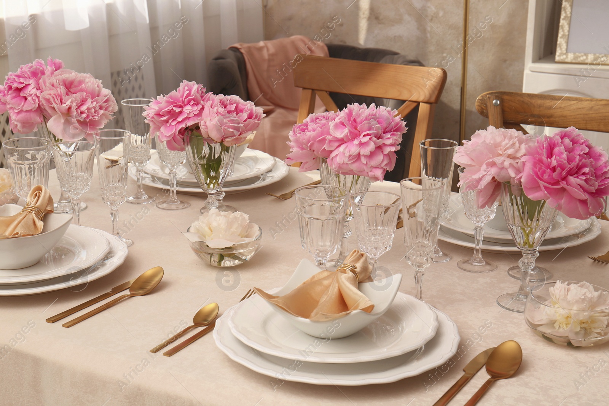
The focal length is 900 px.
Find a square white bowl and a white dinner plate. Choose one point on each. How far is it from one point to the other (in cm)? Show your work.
Square white bowl: at (349, 319), depth: about 102.6 cm
White dinner plate: at (343, 371), depth: about 100.8 cm
Offset across the image: about 5.7 cm
Depth offset = 102.6 - 100.8 = 1.8 cm
Straight-line distance = sqrt(offset across the image^2 + depth offset^2) = sqrt(5.7^2 + 1.8^2) = 6.0 cm
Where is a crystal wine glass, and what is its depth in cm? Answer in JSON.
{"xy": [525, 238], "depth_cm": 118.1}
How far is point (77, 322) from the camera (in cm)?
113.3
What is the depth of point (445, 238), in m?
1.371
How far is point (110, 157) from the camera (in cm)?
135.0
